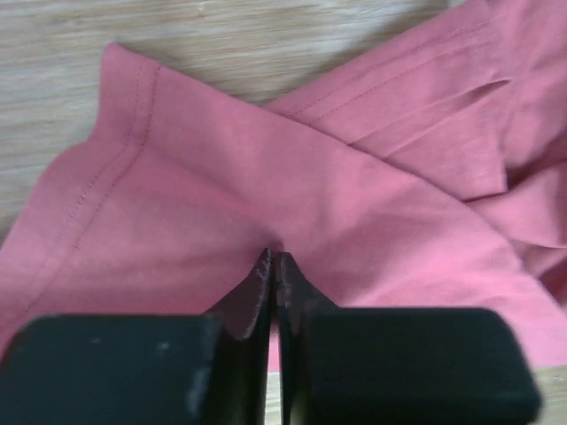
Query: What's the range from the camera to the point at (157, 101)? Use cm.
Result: 13.3 cm
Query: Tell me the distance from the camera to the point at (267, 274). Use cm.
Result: 11.6 cm
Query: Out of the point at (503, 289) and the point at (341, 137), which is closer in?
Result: the point at (341, 137)
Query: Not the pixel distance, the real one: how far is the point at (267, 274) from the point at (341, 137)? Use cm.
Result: 6.2 cm
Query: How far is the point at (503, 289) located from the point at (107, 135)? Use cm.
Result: 19.3 cm
